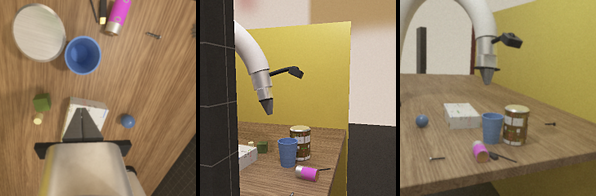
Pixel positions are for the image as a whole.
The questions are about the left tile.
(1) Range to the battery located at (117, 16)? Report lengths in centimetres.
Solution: Maybe 22.5 cm.
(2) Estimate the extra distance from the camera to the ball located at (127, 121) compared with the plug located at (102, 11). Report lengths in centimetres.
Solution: About 11.8 cm.
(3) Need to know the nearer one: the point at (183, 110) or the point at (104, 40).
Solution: The point at (104, 40) is closest.
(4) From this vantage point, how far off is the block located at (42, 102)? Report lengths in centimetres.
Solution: Somewhere near 25.7 cm.
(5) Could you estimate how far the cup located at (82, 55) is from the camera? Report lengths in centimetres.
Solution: That's 26.5 cm.
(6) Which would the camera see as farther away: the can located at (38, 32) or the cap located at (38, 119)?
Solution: Looks like the cap.
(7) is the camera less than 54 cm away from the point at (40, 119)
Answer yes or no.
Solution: Yes
